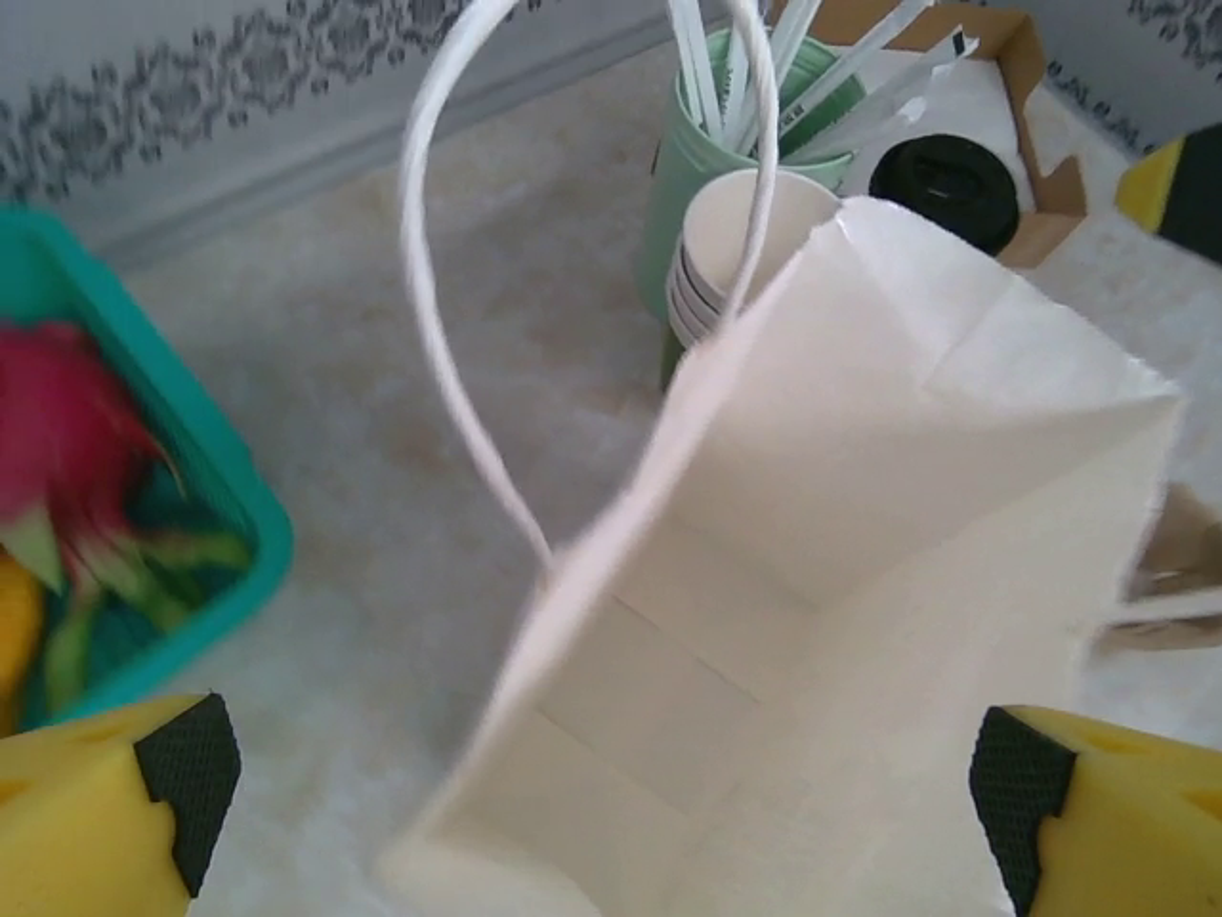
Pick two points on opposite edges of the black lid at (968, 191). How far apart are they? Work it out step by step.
True size ≈ 8.2 cm
Edge pixels: (888, 151), (1018, 216)
Size in the image = sqrt((1018 - 888)^2 + (216 - 151)^2) = 145 px
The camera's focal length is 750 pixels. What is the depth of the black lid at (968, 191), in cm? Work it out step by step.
Distance from the camera = focal length * true size / size in the image = 750 * 8.2 / 145 = 42.4 cm
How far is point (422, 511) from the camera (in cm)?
44.9
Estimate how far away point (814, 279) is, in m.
0.242
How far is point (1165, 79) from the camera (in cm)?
63.8
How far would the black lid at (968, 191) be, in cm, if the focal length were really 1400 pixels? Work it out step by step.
Distance from the camera = focal length * true size / size in the image = 1400 * 8.2 / 145 = 79.2 cm
